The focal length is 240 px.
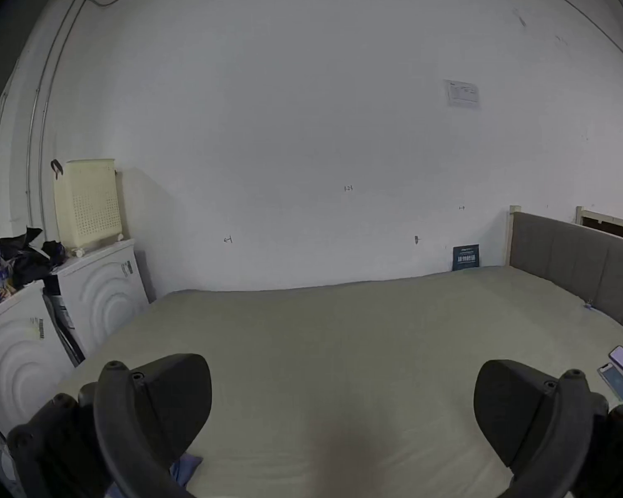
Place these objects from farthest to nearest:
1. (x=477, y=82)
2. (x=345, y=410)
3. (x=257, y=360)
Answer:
(x=477, y=82) → (x=257, y=360) → (x=345, y=410)

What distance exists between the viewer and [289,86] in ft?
3.241

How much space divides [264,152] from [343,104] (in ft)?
1.458

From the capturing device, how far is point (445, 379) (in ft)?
1.502

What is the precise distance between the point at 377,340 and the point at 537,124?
62.81 inches

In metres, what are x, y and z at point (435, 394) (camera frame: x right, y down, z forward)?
(0.274, 0.341, 0.423)

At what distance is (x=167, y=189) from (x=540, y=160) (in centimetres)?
224.0

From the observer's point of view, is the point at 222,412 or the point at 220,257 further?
the point at 220,257

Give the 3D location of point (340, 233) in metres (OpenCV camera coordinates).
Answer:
(0.141, -0.075, 1.138)

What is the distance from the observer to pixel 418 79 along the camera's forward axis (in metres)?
0.917

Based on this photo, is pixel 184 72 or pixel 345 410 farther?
pixel 184 72

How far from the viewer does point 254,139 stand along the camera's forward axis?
1069 millimetres

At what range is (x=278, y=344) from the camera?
0.721 metres

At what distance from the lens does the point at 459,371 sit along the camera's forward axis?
0.468 meters

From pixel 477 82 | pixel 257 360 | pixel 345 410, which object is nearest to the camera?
pixel 345 410

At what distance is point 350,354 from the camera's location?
63.0 cm

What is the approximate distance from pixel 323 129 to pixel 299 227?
1.615 feet

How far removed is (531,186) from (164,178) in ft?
7.074

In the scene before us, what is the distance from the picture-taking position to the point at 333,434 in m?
0.384

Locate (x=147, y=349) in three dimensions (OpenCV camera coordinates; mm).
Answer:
(-619, 364, 695)

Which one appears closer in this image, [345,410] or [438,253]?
[345,410]

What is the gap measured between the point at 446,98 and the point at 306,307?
125.7cm

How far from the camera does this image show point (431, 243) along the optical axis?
111.6 cm
